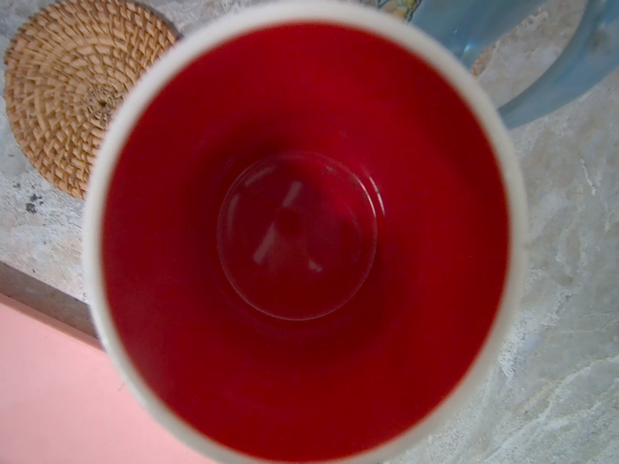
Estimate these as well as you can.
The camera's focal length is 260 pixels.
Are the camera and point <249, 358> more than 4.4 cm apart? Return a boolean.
True
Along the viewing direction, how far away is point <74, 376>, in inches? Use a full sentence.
In this image, the depth of point <74, 376> is roughly 6.1 in.
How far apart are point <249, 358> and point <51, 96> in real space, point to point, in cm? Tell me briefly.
From point <249, 358> to point <51, 96> it is 18.0 cm.
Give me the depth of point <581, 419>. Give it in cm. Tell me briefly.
Along the camera's viewing axis, point <581, 419> is 20.2 cm out.
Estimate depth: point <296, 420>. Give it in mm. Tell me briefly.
Along the camera's viewing axis, point <296, 420> is 59 mm out.
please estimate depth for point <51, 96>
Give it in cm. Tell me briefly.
Looking through the camera, point <51, 96> is about 14.7 cm away.
